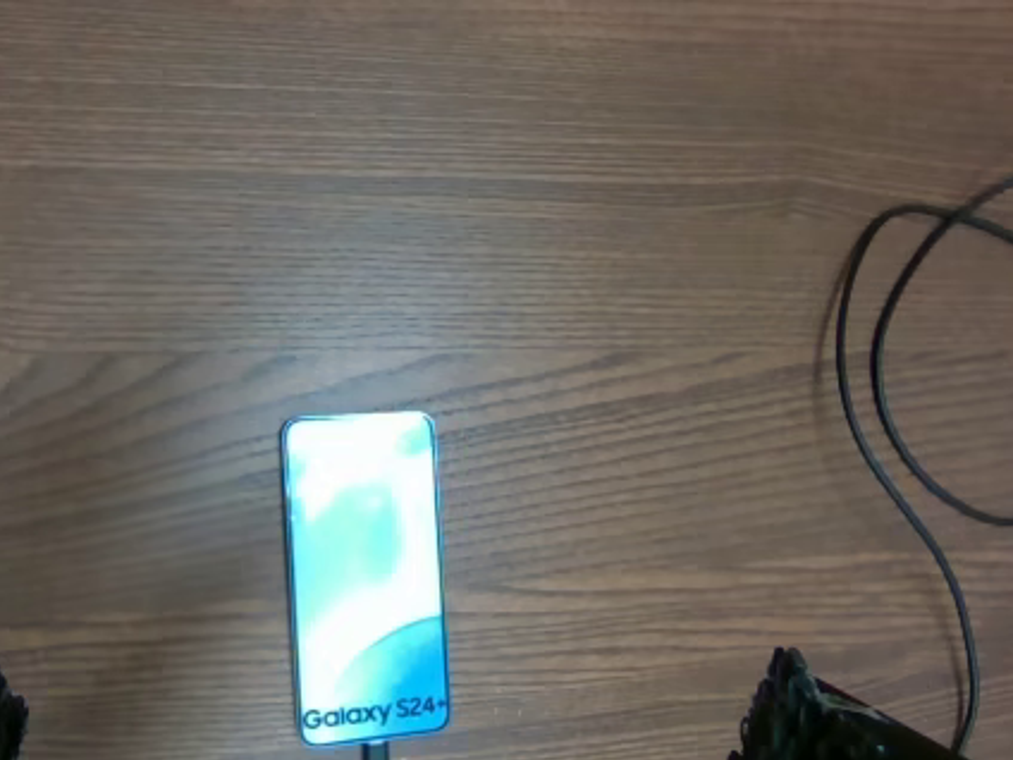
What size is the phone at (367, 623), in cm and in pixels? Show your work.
Real span ≈ 15.7 cm
Opposite edges: (357, 414), (374, 738)
Span in pixels = √((374 - 357)² + (738 - 414)²) = 324 px
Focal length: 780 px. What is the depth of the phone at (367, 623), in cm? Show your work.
Depth = focal length · real span / span in pixels = 780 · 15.7 / 324 = 37.8 cm
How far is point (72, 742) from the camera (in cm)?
35.2
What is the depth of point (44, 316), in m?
0.359
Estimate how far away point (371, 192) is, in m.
0.397
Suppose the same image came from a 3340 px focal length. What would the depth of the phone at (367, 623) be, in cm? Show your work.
Depth = focal length · real span / span in pixels = 3340 · 15.7 / 324 = 161.8 cm
